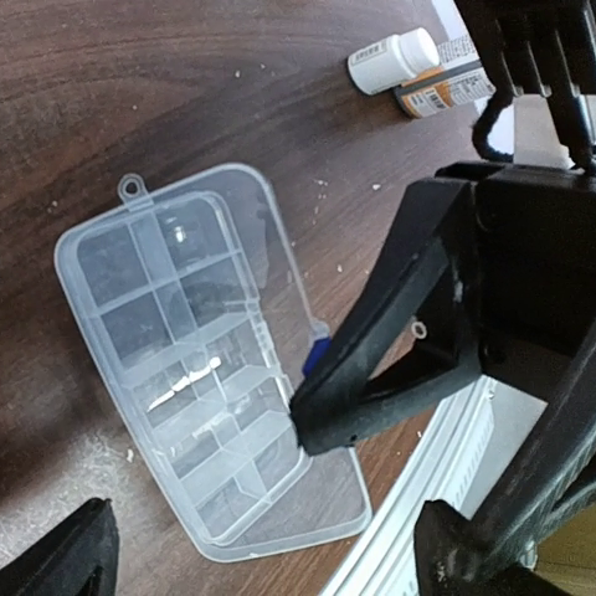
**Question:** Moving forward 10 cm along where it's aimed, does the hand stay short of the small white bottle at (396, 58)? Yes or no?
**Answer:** yes

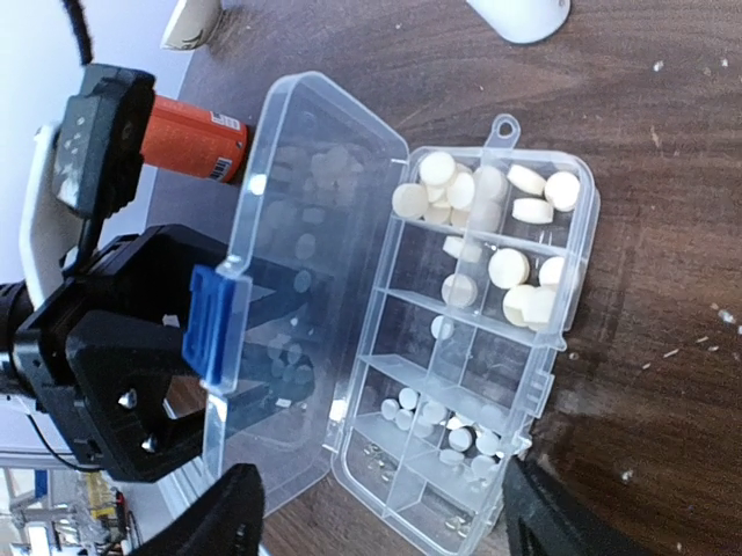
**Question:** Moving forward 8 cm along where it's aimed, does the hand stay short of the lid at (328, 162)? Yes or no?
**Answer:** no

